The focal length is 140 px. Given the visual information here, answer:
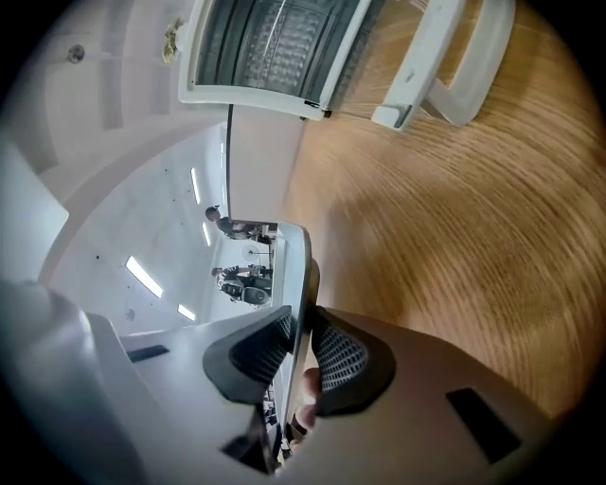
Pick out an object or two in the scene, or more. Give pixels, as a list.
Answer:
- toaster oven [275,43]

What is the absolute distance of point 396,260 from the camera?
0.345 ft

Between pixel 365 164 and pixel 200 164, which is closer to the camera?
pixel 365 164

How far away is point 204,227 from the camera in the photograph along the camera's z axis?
489.3cm

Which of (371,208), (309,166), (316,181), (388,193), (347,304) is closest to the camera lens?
(388,193)

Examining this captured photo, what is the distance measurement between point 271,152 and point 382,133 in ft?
1.379

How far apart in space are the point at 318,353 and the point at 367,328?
4.4cm

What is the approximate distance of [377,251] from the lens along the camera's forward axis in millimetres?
125

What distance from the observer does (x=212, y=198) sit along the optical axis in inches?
184.16

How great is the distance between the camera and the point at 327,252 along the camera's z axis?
220mm

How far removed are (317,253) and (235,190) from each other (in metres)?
0.457

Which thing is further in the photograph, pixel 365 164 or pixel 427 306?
pixel 365 164

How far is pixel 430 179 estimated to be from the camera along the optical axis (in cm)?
7.6

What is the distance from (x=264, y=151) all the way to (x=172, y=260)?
16.416 ft

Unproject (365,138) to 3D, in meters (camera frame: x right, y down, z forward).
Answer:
(0.071, -0.115, 0.138)

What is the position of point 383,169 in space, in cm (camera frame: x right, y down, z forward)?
(7.6, -6.5, 11.7)

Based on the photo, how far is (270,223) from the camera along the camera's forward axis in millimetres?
687

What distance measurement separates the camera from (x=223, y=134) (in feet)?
11.064
